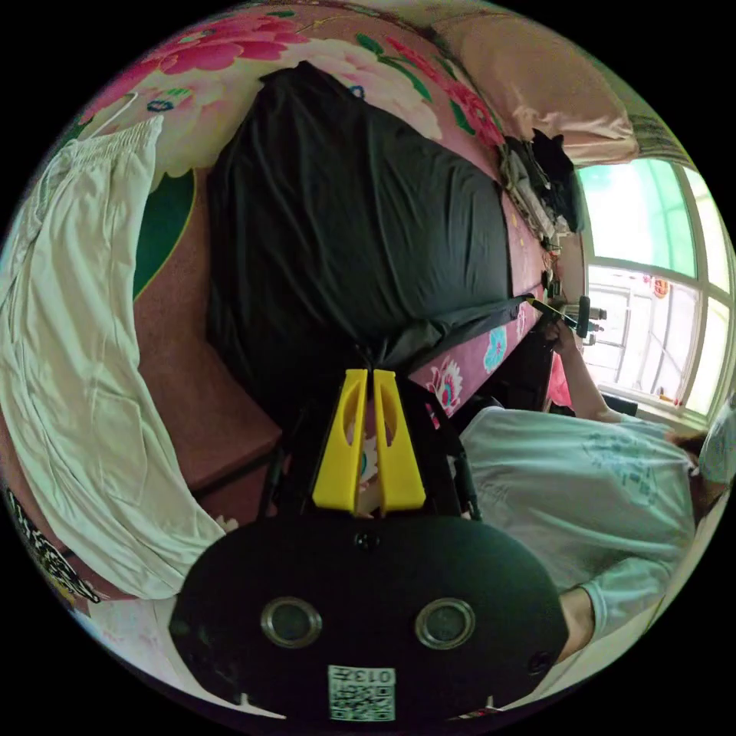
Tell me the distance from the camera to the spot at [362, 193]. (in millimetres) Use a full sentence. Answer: The range from the camera to the spot at [362, 193] is 227 mm.
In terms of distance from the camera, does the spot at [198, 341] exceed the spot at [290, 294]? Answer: No.
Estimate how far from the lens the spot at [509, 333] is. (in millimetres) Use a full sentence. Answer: The z-distance from the camera to the spot at [509, 333] is 599 mm.
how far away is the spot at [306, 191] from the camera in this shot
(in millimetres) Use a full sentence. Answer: The spot at [306, 191] sits 187 mm from the camera.
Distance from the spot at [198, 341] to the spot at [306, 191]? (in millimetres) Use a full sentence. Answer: The actual distance between the spot at [306, 191] and the spot at [198, 341] is close to 200 mm.
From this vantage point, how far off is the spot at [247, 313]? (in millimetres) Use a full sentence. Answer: The camera is separated from the spot at [247, 313] by 184 mm.
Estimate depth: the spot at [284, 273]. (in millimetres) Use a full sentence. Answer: The camera sees the spot at [284, 273] at a depth of 199 mm.
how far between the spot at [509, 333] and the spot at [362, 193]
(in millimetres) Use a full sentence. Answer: The straight-line distance between the spot at [509, 333] and the spot at [362, 193] is 595 mm.
